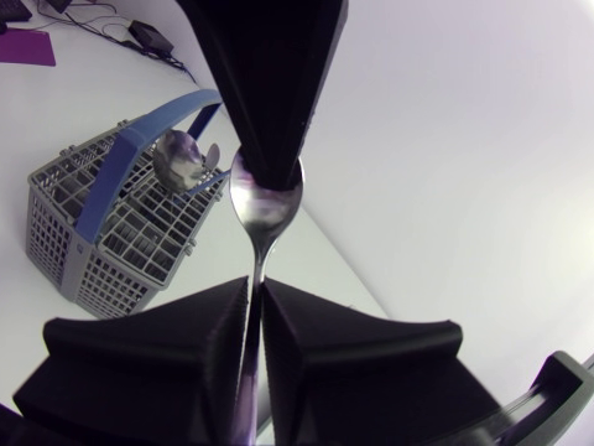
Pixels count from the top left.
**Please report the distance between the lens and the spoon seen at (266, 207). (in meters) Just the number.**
0.105

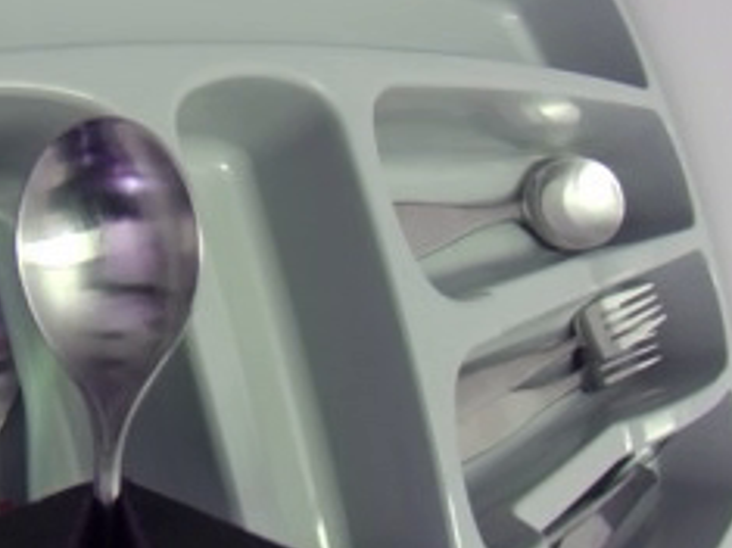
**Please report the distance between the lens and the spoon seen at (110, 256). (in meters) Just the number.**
0.094

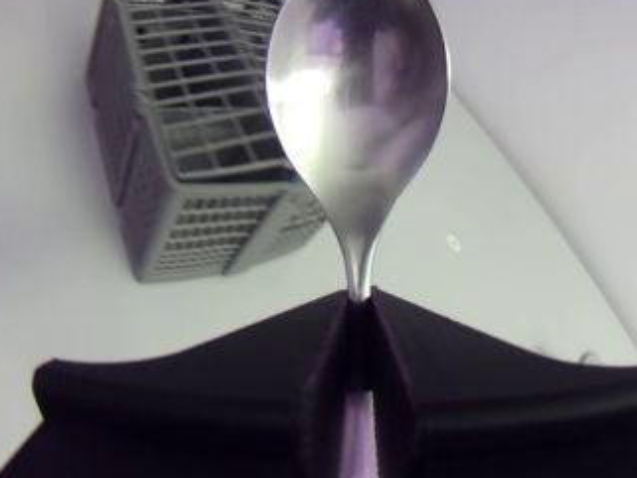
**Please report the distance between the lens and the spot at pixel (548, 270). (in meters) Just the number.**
0.558

